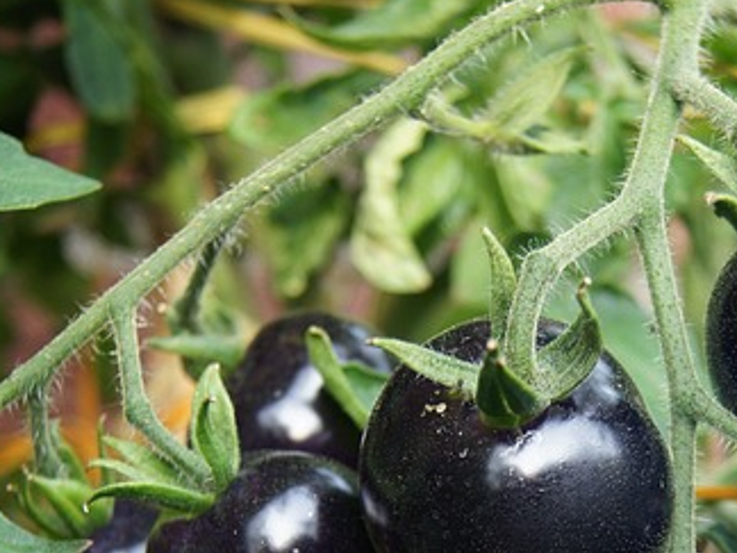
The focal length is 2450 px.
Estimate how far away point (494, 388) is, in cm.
32.5
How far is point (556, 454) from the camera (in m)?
0.332
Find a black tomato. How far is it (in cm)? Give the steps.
Location: (517, 501)
Edges: (360, 463), (663, 540)
Size in pixels = √((663 - 360)² + (540 - 463)²) = 313 px
Actual size ≈ 4.3 cm
Depth = focal length × actual size / size in pixels = 2450 × 4.3 / 313 = 33.7 cm
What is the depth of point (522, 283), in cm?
32.7
